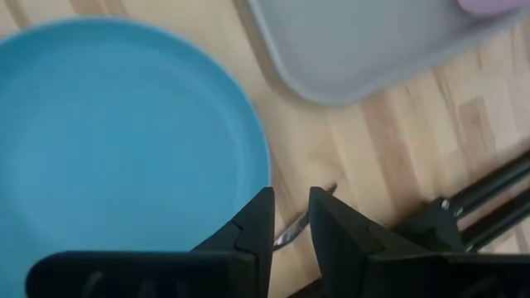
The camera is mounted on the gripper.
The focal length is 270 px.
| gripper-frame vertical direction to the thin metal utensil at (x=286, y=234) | down |
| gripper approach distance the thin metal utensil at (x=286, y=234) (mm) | 149 |
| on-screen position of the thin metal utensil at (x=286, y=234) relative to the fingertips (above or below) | below |
